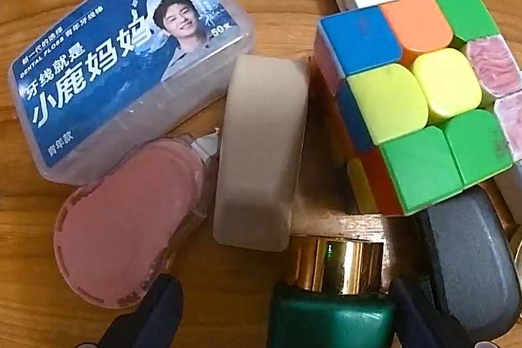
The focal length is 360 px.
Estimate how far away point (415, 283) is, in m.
0.099
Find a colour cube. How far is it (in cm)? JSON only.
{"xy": [420, 95], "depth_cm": 8.1}
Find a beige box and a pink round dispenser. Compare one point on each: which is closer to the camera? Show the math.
Beige box: pixel (260, 153), depth ≈ 9.2 cm
Pink round dispenser: pixel (130, 235), depth ≈ 11.6 cm
Depths: 9.2 < 11.6
Answer: beige box
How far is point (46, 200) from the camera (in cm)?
13.1
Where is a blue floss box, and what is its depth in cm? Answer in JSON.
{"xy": [124, 60], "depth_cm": 10.2}
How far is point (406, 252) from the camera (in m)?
0.131
